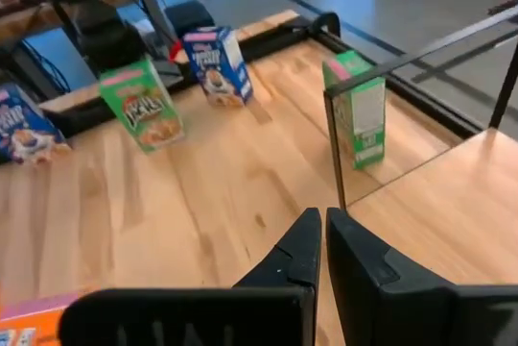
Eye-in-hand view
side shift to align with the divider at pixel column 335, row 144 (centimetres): right: 1.8
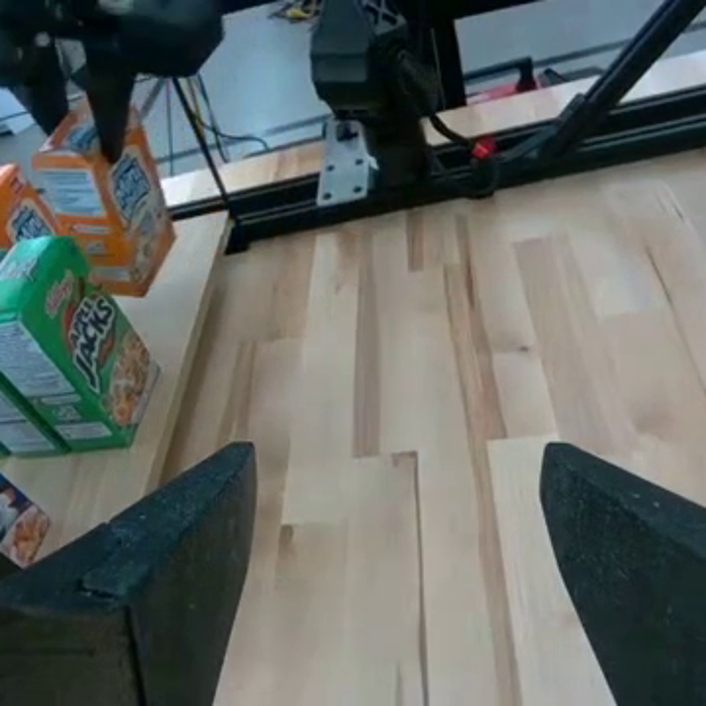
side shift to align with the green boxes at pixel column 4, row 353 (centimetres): left: 20.0
